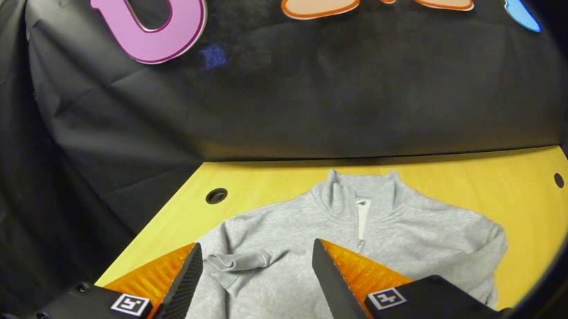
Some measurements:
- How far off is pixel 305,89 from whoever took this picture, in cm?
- 37.9 cm.
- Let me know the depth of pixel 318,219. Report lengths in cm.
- 36.2 cm.
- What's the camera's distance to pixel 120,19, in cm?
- 27.2 cm.
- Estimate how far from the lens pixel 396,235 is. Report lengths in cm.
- 28.4 cm.
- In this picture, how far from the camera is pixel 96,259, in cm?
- 57.4 cm.
